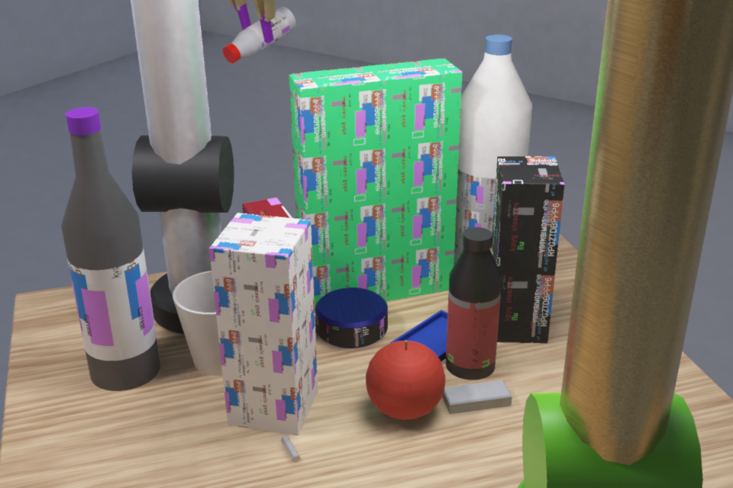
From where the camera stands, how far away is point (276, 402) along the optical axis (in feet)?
2.888

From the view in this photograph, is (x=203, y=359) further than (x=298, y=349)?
Yes

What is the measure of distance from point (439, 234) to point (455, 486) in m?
0.352

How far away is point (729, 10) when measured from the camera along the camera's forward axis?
20.28 inches

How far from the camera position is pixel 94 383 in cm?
97.1

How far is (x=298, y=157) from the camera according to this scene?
101.8 centimetres

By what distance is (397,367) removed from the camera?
2.881 ft

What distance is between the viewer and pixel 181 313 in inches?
37.29

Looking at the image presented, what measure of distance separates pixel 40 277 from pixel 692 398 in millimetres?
2169

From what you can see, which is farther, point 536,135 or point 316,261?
point 536,135

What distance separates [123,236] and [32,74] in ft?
12.079

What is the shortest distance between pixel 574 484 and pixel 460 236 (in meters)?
0.489

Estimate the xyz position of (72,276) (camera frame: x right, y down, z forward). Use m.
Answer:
(-0.297, 0.033, 0.908)

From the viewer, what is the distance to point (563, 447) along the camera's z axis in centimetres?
67.6

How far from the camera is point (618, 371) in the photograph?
0.635m

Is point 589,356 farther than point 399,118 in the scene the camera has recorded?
No

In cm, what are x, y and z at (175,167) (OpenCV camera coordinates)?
(-20.6, -8.3, 97.1)

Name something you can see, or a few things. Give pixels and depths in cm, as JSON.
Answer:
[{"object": "box", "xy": [526, 244], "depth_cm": 97.1}]
